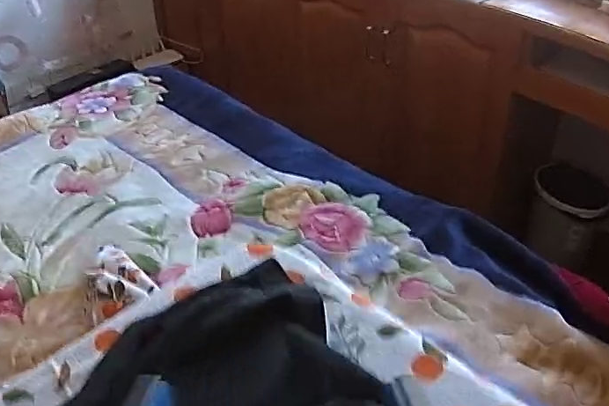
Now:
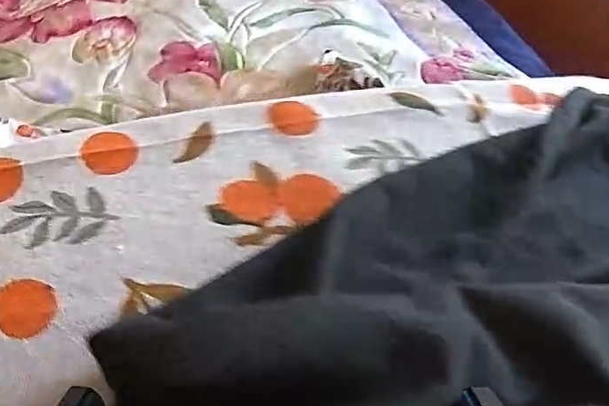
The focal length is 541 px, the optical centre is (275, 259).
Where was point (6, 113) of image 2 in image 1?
out of view
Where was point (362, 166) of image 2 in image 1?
out of view
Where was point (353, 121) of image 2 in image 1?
out of view
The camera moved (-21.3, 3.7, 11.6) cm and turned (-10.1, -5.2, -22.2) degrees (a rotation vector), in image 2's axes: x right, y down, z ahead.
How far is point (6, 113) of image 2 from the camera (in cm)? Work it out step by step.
Same point in image 1: out of view, so can't triangulate
Estimated depth ≈ 54.1 cm
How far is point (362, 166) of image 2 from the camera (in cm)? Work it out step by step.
Same point in image 1: out of view, so can't triangulate
Estimated depth ≈ 19.3 cm
